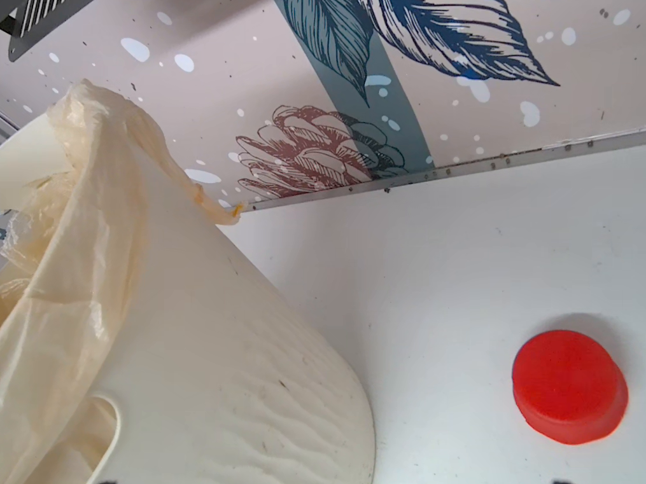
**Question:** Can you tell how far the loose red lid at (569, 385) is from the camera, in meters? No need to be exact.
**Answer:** Approx. 0.29 m

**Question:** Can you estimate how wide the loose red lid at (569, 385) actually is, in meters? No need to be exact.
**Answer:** Approx. 0.07 m

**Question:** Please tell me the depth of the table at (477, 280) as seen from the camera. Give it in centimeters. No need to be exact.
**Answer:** Approx. 40 cm

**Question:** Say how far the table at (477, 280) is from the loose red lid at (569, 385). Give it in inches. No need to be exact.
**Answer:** Approx. 5 in

